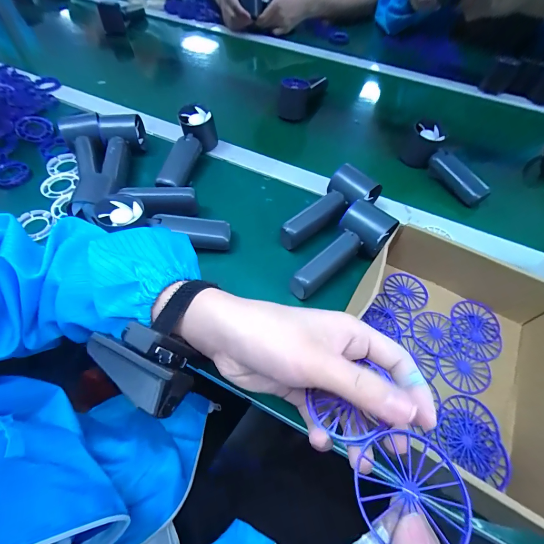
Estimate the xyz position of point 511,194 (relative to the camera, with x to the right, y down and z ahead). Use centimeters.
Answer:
(45.3, -14.7, 55.9)

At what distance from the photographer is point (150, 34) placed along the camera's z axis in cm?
88.2

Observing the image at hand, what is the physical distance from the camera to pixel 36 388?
25.8 cm

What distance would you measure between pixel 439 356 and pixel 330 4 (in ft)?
3.243

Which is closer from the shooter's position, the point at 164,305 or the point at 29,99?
the point at 164,305

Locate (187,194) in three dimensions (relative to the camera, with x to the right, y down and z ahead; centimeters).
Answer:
(-11.0, -10.1, 38.3)

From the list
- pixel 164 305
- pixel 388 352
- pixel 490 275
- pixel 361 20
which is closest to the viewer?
pixel 388 352

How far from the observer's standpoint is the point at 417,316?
33.2 cm

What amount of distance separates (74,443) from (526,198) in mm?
761

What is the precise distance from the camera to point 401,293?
34.9 cm

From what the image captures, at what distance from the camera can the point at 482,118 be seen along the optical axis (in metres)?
0.675

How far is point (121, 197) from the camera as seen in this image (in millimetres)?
351

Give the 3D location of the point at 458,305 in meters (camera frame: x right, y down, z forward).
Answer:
(0.217, 0.039, 0.343)

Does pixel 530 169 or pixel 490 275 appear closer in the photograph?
pixel 490 275

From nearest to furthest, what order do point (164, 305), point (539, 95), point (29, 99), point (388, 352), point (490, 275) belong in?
point (388, 352) → point (164, 305) → point (490, 275) → point (29, 99) → point (539, 95)

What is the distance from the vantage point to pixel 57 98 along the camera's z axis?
0.559 metres

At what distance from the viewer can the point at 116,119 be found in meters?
0.455

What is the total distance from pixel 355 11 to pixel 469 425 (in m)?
1.100

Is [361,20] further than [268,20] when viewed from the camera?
Yes

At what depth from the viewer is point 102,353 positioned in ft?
0.625

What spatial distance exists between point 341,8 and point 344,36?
14.7cm

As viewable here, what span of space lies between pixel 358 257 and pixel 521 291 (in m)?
0.169

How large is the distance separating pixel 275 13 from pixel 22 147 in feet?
2.218
